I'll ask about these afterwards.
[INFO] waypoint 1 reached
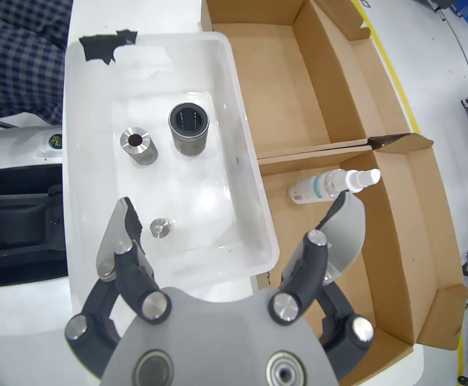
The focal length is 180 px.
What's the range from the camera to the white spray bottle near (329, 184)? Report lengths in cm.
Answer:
20.8
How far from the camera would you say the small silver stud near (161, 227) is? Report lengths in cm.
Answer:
21.7
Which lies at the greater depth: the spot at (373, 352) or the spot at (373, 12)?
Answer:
spot at (373, 12)
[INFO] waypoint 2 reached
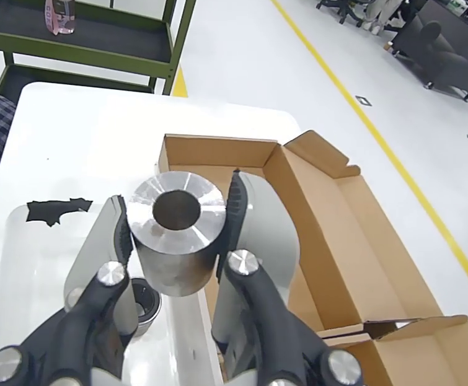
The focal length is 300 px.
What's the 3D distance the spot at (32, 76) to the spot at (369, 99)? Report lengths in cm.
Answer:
219.7
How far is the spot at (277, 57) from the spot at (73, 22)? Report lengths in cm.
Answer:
162.3
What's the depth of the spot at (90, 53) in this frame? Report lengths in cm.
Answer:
85.4
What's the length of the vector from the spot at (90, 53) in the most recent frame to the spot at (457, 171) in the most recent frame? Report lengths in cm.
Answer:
228.9
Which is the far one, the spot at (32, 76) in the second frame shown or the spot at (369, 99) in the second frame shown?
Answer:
spot at (369, 99) in the second frame shown
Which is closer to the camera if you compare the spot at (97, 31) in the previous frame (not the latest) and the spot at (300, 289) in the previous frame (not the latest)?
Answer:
spot at (300, 289) in the previous frame (not the latest)
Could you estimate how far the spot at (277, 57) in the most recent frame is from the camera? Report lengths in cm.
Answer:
225.9
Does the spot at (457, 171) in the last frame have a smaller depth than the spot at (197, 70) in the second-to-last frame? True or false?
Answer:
false
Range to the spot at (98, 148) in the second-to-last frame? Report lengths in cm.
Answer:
24.1
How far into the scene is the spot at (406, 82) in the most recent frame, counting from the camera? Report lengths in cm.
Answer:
279.9
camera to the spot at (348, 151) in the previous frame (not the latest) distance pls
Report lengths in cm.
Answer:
25.5
